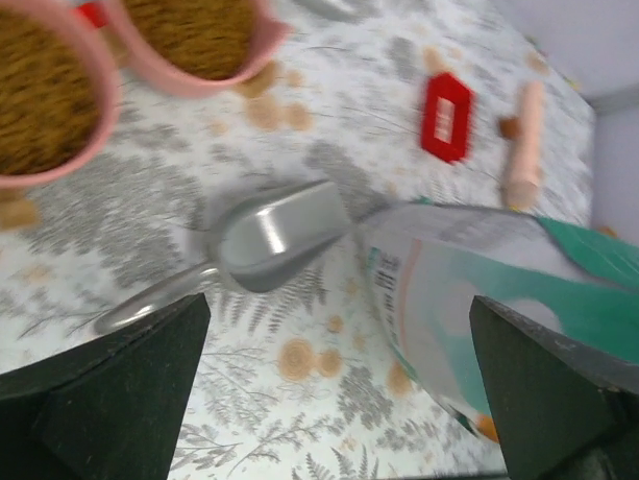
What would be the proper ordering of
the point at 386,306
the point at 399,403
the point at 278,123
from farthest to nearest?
the point at 399,403, the point at 278,123, the point at 386,306

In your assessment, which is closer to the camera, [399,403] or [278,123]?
[278,123]

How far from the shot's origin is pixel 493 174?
0.66m

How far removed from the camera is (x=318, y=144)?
46.6cm

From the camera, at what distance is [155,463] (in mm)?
111

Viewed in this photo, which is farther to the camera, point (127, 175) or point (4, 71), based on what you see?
point (127, 175)

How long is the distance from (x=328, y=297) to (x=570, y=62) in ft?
2.41

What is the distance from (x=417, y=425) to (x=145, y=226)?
37.7 cm

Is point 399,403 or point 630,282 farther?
point 399,403

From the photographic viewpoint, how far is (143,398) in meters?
0.10

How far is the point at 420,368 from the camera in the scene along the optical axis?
36.6 cm

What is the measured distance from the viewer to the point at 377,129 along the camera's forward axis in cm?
52.0

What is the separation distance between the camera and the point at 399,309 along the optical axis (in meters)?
0.39

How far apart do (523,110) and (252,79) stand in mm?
506

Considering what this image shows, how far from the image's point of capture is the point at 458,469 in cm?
55.8

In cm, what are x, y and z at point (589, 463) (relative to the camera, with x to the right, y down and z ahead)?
(4.8, 3.9, 7.5)

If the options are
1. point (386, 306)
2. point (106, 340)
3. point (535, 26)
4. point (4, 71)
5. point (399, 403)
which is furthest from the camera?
point (535, 26)

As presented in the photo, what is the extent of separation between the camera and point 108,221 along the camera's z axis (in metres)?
0.34

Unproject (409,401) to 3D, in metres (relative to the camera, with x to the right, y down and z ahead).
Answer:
(0.106, 0.188, 0.515)

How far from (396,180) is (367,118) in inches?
3.12

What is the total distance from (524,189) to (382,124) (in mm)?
265

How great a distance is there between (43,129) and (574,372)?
313 millimetres

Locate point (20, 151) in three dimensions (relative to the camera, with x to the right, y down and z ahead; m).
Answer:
(-0.180, -0.053, 0.279)
